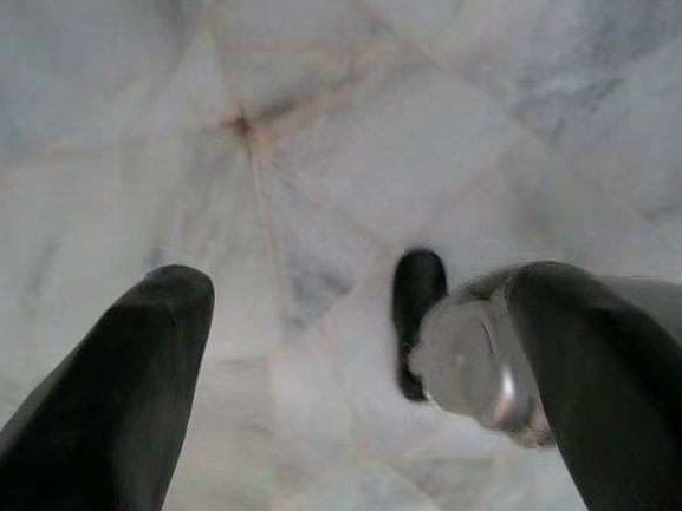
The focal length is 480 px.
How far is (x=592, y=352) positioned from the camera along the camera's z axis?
74 millimetres

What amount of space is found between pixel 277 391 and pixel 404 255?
0.25 m

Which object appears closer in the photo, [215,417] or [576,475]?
[576,475]

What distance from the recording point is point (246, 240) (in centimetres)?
63.4

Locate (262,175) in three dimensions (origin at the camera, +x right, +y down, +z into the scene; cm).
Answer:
(-10.3, -10.5, 62.9)

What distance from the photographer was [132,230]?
0.64m

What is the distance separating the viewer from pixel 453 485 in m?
0.64

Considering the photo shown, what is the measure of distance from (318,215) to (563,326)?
0.55m

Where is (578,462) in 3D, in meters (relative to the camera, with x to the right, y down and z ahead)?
(0.038, 0.033, 0.078)

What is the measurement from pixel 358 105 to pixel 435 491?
1.704 feet

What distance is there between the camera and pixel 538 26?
609mm

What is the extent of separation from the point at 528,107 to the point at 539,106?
0.044 ft

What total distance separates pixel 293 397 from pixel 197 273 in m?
0.57

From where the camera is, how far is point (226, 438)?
25.63 inches

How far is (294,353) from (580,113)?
478 millimetres

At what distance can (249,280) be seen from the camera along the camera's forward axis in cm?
63.6

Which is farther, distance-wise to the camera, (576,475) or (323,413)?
(323,413)

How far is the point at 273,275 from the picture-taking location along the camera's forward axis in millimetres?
635

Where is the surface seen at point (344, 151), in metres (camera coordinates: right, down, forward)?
(0.004, -0.134, 0.622)

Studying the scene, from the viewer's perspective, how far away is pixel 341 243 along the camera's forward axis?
2.060 ft
